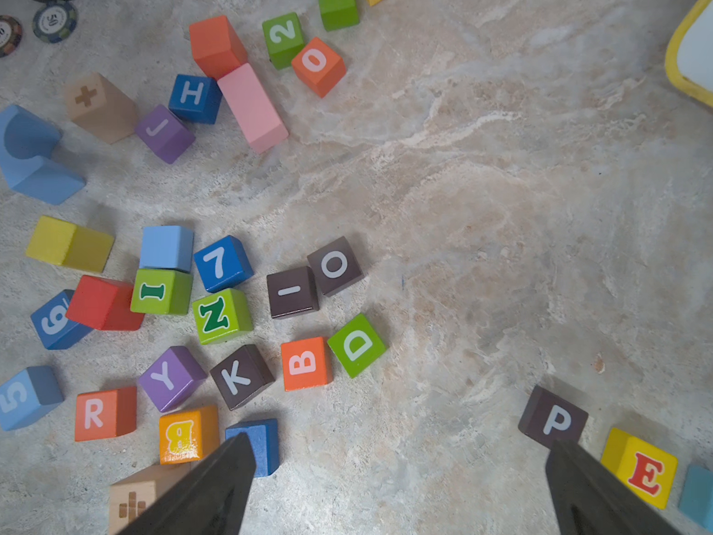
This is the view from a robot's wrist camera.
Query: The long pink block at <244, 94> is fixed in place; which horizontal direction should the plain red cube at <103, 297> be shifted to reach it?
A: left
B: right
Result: B
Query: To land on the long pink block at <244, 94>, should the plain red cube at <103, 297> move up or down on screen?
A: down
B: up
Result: B
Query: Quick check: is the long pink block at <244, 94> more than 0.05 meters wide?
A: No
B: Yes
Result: A
